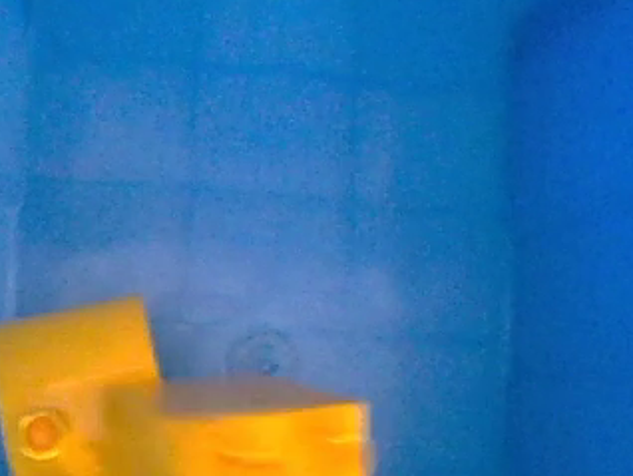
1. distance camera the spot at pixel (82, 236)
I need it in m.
0.187
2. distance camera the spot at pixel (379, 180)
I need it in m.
0.205
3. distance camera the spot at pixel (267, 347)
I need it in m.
0.192
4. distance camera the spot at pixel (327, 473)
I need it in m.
0.122
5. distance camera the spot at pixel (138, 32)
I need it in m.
0.198
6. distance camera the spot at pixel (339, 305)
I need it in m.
0.198
